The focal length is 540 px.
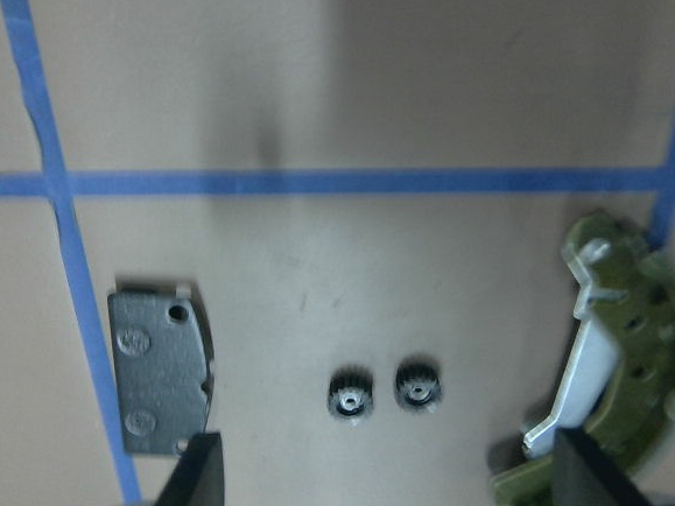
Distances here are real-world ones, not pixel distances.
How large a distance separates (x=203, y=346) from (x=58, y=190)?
0.086 m

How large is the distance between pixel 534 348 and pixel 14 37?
0.788ft

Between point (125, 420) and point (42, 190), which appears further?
point (125, 420)

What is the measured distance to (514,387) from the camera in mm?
254

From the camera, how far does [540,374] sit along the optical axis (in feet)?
0.820

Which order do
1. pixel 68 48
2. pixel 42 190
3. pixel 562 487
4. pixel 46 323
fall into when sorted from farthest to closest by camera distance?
pixel 46 323, pixel 42 190, pixel 68 48, pixel 562 487

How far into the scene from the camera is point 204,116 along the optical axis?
0.200 meters

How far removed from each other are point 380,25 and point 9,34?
0.129m

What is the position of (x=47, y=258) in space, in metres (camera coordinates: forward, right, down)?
(0.225, -0.120, 0.002)

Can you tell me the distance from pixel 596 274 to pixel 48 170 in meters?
0.215

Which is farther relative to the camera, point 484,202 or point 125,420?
point 125,420

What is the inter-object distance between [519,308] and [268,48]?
0.148m

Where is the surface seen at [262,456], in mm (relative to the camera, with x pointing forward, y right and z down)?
(273, -37, 102)

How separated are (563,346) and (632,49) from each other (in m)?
0.127

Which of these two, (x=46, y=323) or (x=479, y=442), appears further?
(x=479, y=442)

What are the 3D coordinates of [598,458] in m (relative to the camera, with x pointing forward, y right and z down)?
(0.125, 0.061, 0.048)

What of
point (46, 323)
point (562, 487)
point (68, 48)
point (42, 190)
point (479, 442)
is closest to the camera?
point (562, 487)

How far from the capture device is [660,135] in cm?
20.2

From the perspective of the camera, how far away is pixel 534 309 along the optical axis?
0.771 ft

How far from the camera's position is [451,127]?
0.660 ft

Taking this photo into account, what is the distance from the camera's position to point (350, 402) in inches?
9.96

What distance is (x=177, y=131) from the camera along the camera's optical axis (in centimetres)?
20.2

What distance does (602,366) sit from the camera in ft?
0.761
